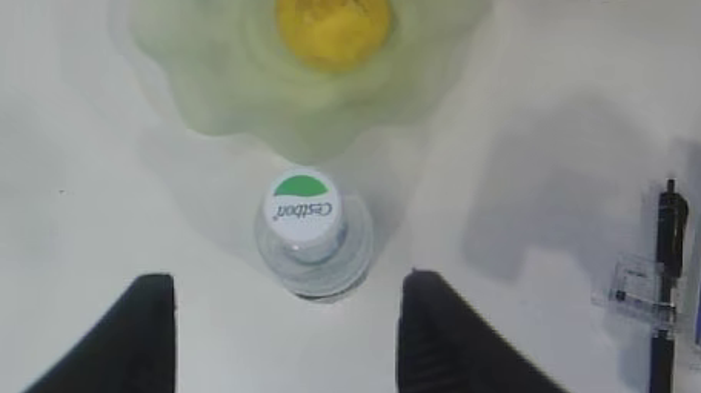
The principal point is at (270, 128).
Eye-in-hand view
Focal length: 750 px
**Question:** What would the camera-frame (x right, y down, z forward) coordinates of the pear be, in cm, if you shifted the origin to the gripper's fingertips?
**Answer:** (3.2, -9.9, 32.7)

